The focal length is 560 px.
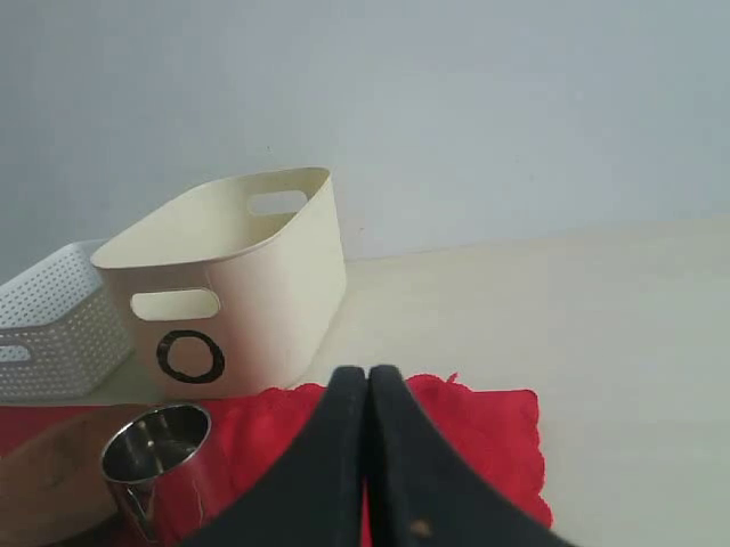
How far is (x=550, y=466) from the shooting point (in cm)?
36.9

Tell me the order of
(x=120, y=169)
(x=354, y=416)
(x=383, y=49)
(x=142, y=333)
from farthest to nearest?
1. (x=120, y=169)
2. (x=383, y=49)
3. (x=142, y=333)
4. (x=354, y=416)

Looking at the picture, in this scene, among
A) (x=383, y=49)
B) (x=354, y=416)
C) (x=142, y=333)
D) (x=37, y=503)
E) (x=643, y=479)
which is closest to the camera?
(x=354, y=416)

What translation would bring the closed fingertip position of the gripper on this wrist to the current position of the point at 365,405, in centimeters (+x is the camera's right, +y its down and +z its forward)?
(0.1, -0.5, -2.1)

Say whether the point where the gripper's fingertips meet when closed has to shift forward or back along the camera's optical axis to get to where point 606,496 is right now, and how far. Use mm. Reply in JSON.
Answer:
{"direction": "forward", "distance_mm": 223}

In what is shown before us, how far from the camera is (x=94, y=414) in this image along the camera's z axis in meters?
0.489

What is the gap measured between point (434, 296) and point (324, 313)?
5.03 inches

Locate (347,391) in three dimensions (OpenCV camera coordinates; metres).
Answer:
(-0.003, 0.025, 0.102)

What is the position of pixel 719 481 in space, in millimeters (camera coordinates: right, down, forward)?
(212, 138, 338)

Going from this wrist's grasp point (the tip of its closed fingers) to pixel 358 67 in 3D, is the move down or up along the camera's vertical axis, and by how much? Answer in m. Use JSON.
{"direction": "up", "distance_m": 0.235}

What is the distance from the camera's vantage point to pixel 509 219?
2.221ft

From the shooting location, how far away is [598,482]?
0.352 meters

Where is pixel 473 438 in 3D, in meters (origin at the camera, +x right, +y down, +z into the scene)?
(0.076, 0.127, 0.384)

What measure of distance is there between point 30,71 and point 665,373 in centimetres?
73.8

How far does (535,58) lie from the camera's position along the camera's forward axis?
1.957 ft

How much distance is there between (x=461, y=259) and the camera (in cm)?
66.3

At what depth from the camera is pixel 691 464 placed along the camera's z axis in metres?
0.352

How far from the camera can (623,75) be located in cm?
59.3

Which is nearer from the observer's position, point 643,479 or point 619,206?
point 643,479

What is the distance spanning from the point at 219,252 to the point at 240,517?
605 millimetres

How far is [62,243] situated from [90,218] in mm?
63

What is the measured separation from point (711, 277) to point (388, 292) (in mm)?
314

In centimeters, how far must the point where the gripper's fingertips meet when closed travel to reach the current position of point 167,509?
25.4

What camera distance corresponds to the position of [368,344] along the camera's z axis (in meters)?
0.533

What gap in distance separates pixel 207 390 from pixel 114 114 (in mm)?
385

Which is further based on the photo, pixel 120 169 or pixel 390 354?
pixel 120 169
